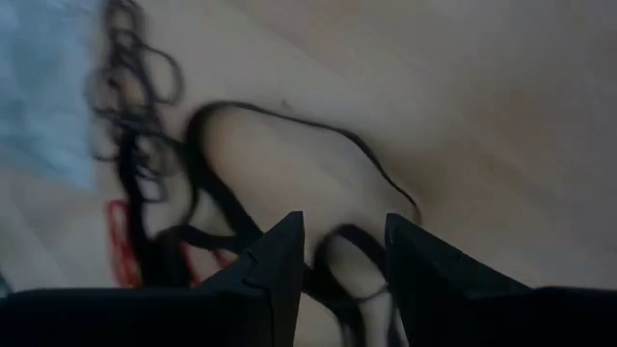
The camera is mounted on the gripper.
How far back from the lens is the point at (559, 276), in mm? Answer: That's 119 mm.
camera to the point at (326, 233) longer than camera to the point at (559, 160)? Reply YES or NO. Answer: YES
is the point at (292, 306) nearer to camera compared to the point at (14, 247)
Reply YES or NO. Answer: YES
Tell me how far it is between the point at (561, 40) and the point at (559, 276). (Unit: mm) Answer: roughly 88 mm
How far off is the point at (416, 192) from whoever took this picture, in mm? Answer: Somewhere near 140 mm.
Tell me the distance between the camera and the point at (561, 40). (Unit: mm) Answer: Its depth is about 110 mm.
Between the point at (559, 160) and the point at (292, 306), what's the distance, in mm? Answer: About 110 mm.
